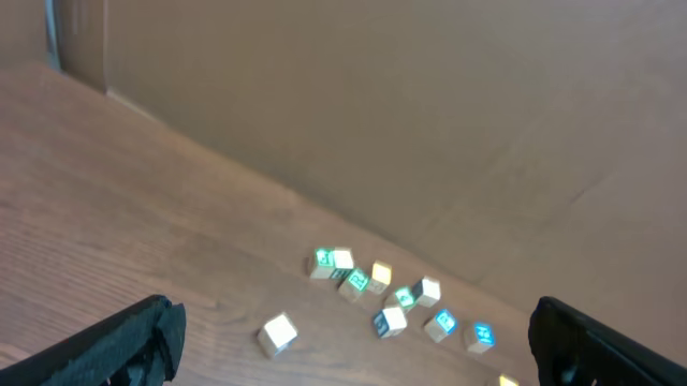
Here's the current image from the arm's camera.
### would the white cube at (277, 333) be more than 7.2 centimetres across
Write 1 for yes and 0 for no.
0

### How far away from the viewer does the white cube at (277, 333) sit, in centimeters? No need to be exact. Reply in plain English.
Approximately 40 centimetres.

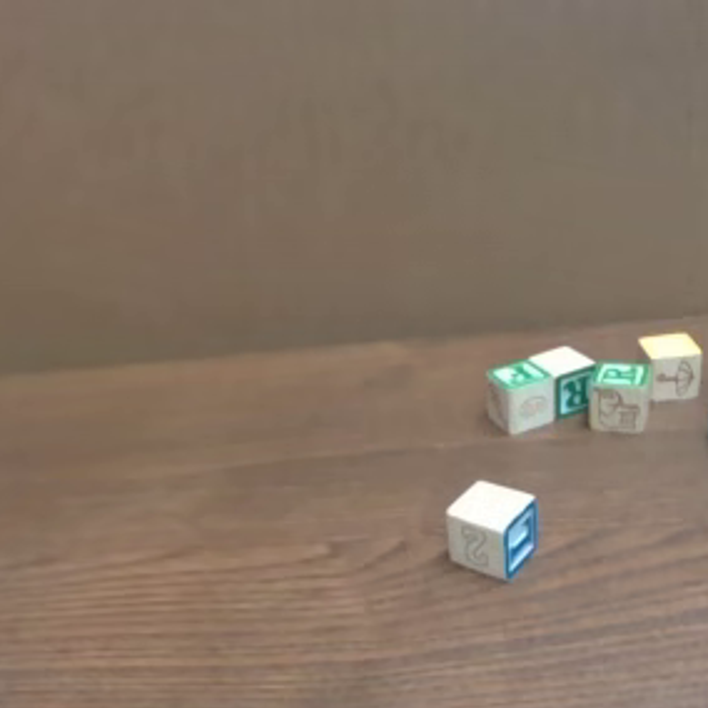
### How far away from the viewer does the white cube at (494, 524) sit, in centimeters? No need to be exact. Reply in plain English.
Approximately 35 centimetres.

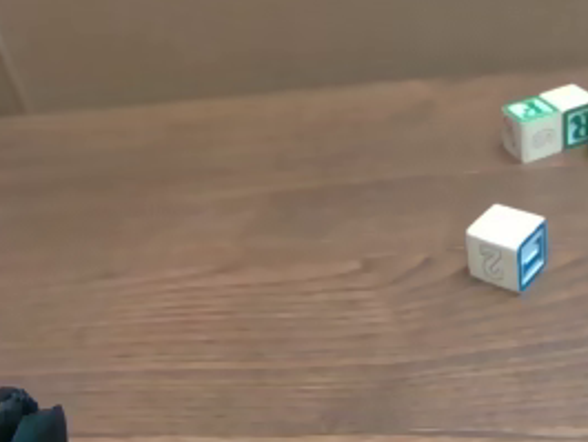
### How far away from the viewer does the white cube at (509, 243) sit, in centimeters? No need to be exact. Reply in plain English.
Approximately 35 centimetres.

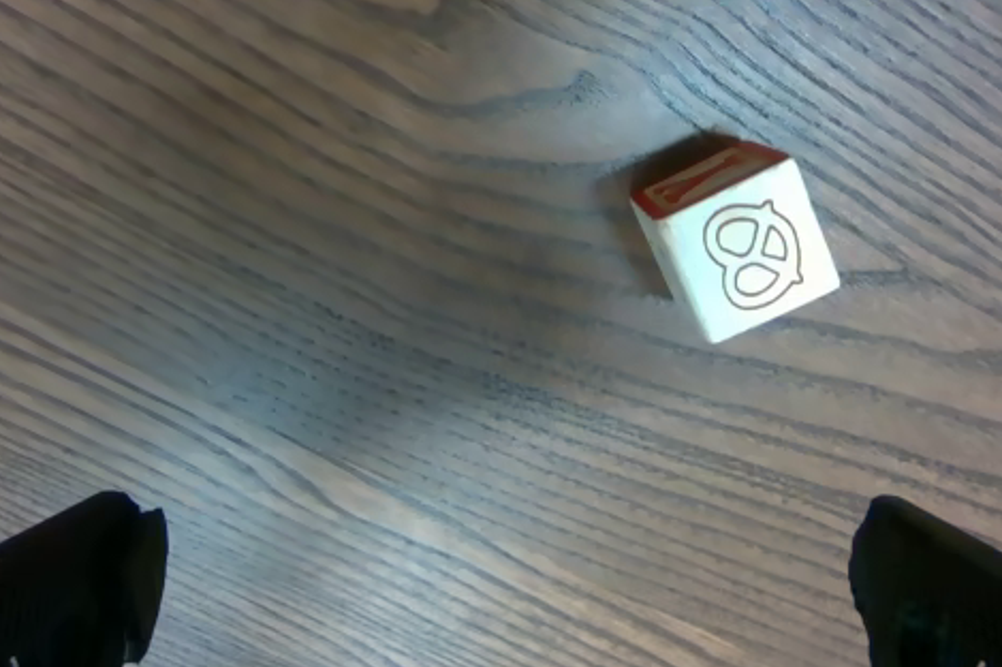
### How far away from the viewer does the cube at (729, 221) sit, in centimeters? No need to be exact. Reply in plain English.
Approximately 14 centimetres.

